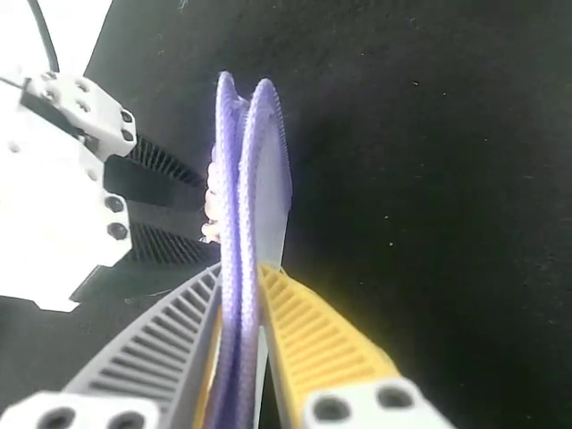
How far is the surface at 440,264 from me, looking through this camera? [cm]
17.4 cm
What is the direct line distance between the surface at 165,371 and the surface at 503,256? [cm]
13.6 cm
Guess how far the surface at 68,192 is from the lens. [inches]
5.8 in
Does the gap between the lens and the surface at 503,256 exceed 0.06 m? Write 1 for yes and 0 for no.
1
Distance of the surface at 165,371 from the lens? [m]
0.084 m
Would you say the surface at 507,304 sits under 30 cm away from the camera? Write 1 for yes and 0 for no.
1
